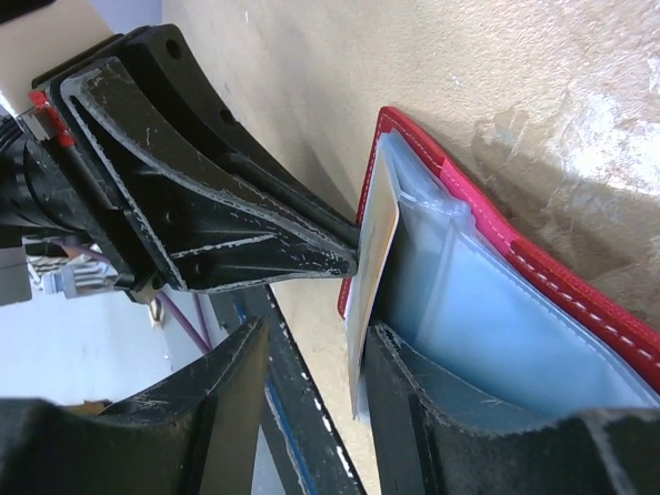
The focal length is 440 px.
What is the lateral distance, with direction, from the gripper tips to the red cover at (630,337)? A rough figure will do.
Right: 7cm
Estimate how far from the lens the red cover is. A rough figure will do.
Approximately 9cm
